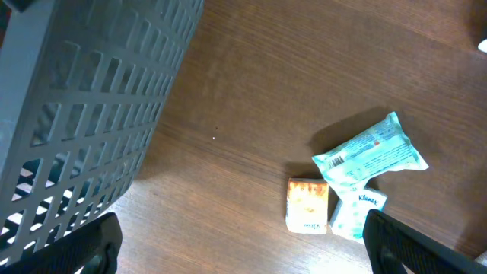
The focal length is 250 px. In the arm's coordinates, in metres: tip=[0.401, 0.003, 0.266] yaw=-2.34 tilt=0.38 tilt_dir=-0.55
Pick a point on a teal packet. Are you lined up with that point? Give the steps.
Teal packet: pixel (379, 151)
Going straight down, the gripper lands at: (260, 145)
Error right in the image ~ 0.156 m
Error up in the image ~ -0.002 m
Image right, in the arm's axes = (cos(yaw), sin(yaw)) = (cos(-2.34), sin(-2.34)) = (-0.696, -0.718)
Image up, in the arm's axes = (-sin(yaw), cos(yaw)) = (0.718, -0.696)
Move = error right * image right + error up * image up = 0.156 * (-0.696, -0.718) + (-0.002) * (0.718, -0.696) = (-0.110, -0.111) m
New position = tip + move = (0.401, 0.003) + (-0.110, -0.111) = (0.291, -0.108) m
Length of the move = sqrt((-0.110)**2 + (-0.111)**2) = 0.156 m
Lined up (within 0.02 m)? 0.156 >= 0.02, so no
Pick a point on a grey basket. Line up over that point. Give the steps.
Grey basket: pixel (92, 53)
Going straight down, the gripper lands at: (260, 145)
Error right in the image ~ -0.108 m
Error up in the image ~ 0.082 m
Image right, in the arm's axes = (cos(yaw), sin(yaw)) = (cos(-2.34), sin(-2.34)) = (-0.696, -0.718)
Image up, in the arm's axes = (-sin(yaw), cos(yaw)) = (0.718, -0.696)
Move = error right * image right + error up * image up = -0.108 * (-0.696, -0.718) + 0.082 * (0.718, -0.696) = (0.134, 0.020) m
New position = tip + move = (0.401, 0.003) + (0.134, 0.020) = (0.535, 0.023) m
Length of the move = sqrt(0.134**2 + 0.020**2) = 0.135 m
Lined up before moving (within 0.02 m)? 0.135 >= 0.02, so no
